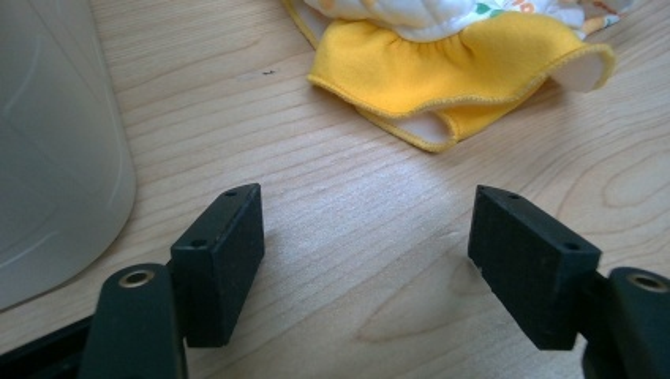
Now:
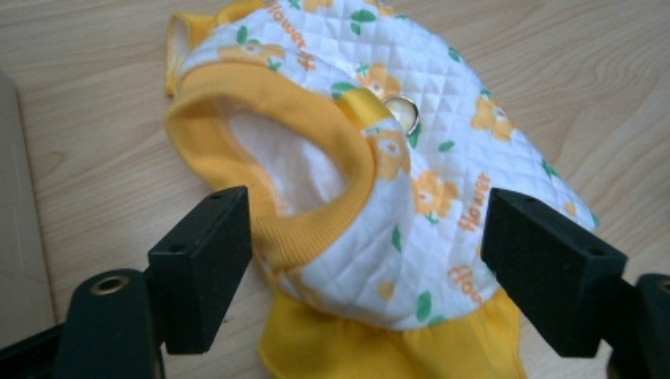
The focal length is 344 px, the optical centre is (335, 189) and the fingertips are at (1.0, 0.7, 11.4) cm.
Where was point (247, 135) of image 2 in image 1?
out of view
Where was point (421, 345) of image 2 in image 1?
[486, 32]
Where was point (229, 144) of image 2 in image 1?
out of view
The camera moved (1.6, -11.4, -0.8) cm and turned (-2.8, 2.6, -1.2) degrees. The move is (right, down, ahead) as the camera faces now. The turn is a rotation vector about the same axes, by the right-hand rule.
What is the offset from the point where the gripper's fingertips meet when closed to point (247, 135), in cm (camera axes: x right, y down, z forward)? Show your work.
Same point in image 1: out of view, so can't triangulate
Estimated depth ≈ 16.8 cm
Right of the camera = (x - centre x) × depth / focal length = (247 - 335) × 16.8 / 344 = -4.3 cm
Down from the camera = (y - centre y) × depth / focal length = (135 - 189) × 16.8 / 344 = -2.6 cm
Offset = (right, down, depth) - fingertips = (-4.3, -2.6, 16.8) - (1.0, 0.7, 11.4) = (-5.3, -3.3, 5.4) cm
Between the fingers? no
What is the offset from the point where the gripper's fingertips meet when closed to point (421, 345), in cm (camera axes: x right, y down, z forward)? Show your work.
Same point in image 1: (486, 32)
Lens distortion: small
Corrected for the turn = (486, 32) rotated by (2.8, -2.6, 1.2) degrees = (474, 18)
Parallax in y = 18 - 345 = -327 px
Pixels from centre = 18 - 189 = -171 px
Depth = (focal length × move down - pixels from centre × move ahead) / parallax = (344 × (-11.4) - (-171) × (-0.8)) / (-327) = (-3921.6 - 136.8) / (-327) = -4058.4 / (-327) = 12.4 cm
Right of the camera = (x - centre x) × depth / focal length = (421 - 335) × 12.4 / 344 = 3.1 cm
Down from the camera = (y - centre y) × depth / focal length = (345 - 189) × 12.4 / 344 = 5.6 cm
Offset = (right, down, depth) - fingertips = (3.1, 5.6, 12.4) - (1.0, 0.7, 11.4) = (2.1, 4.9, 1.0) cm
Between the fingers? no
